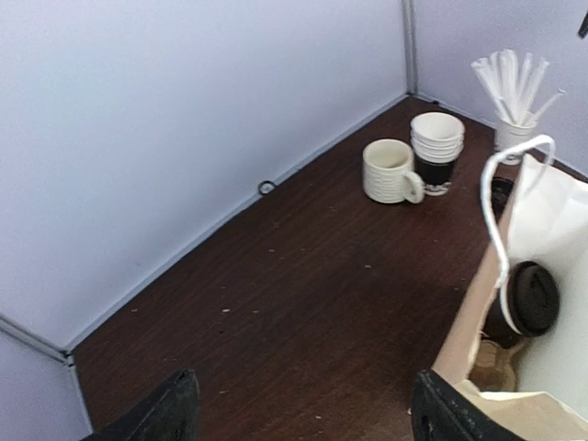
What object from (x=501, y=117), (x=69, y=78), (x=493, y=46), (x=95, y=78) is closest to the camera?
(x=69, y=78)

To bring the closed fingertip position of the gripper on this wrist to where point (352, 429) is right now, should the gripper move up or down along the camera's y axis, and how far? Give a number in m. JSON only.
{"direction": "down", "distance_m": 0.212}

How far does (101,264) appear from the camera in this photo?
0.527 meters

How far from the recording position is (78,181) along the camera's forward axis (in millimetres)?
426

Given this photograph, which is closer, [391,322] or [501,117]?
[391,322]

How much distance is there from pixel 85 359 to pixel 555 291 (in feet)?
2.640

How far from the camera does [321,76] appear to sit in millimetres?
636

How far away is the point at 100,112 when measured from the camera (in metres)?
0.398

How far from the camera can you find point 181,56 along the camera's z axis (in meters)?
0.437

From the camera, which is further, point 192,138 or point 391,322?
point 192,138

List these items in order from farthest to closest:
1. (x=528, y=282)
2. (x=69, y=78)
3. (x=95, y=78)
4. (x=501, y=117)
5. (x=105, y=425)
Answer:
1. (x=501, y=117)
2. (x=105, y=425)
3. (x=95, y=78)
4. (x=69, y=78)
5. (x=528, y=282)

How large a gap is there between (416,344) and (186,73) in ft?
1.862

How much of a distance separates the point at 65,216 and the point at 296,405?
0.494 metres

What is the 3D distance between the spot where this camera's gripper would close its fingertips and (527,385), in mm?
329

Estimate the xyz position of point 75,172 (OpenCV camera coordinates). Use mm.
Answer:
(-379, -96, 417)

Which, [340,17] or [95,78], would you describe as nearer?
[95,78]

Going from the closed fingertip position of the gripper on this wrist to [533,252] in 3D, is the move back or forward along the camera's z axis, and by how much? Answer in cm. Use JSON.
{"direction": "forward", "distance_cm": 19.5}

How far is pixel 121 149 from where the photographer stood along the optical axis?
0.454m

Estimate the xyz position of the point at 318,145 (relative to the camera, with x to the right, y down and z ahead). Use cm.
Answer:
(4.0, -20.8, 74.2)

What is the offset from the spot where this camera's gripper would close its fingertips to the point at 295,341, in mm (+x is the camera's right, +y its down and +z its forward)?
(-11, 116, 356)

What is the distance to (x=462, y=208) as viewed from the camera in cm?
53.0

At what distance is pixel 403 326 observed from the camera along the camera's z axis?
0.423m

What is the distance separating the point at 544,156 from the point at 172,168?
816mm

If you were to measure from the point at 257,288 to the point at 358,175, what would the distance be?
31.4 cm

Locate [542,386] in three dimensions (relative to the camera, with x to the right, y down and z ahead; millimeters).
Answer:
(251, 163, 226)

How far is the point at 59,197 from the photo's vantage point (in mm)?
414

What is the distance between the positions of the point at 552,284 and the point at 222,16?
632 mm
